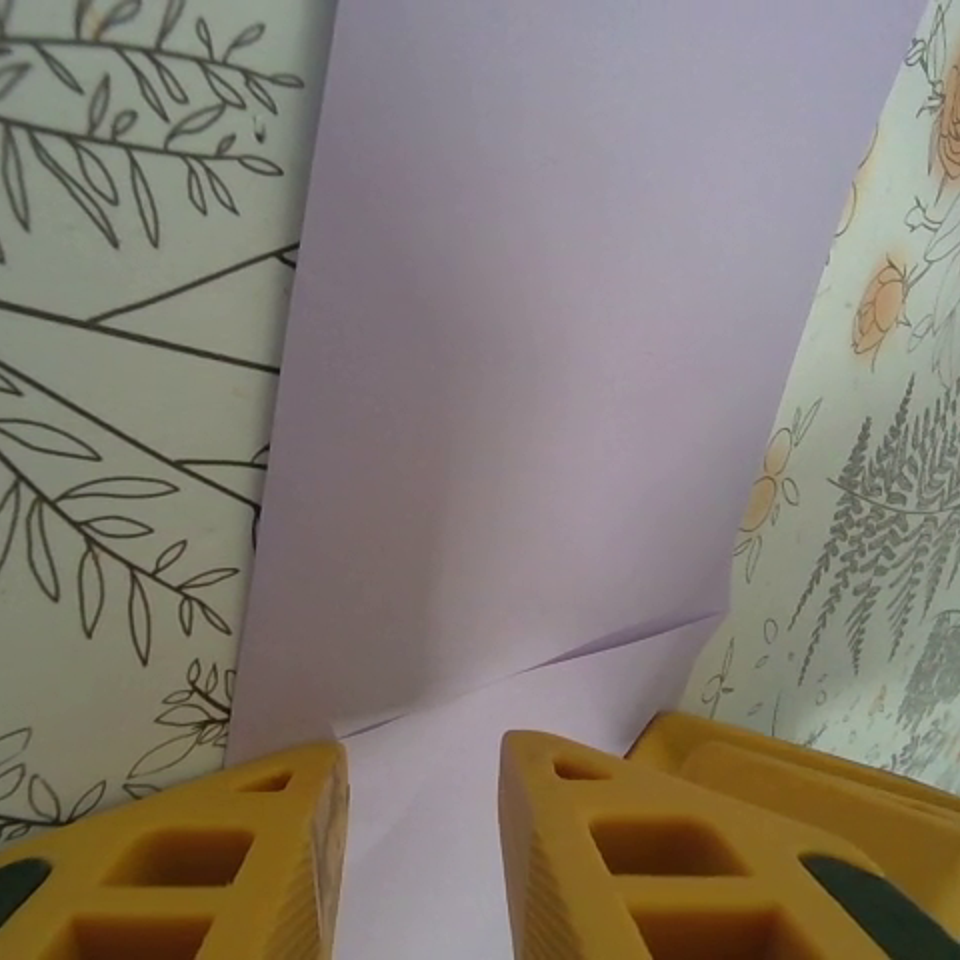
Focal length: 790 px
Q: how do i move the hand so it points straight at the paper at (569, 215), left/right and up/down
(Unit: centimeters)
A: Correction is 1.6 cm to the right and 6.1 cm up.
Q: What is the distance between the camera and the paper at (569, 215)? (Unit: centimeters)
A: Depth: 8.5 cm.
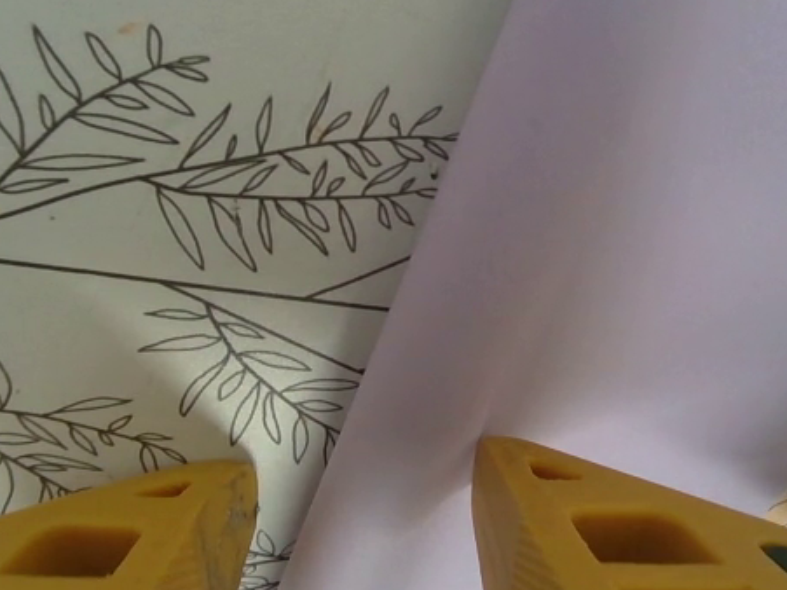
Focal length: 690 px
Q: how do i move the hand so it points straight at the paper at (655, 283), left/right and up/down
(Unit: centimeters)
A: Correction is 3.9 cm to the right and 2.6 cm up.
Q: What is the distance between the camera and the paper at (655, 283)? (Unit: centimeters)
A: Depth: 8.9 cm.
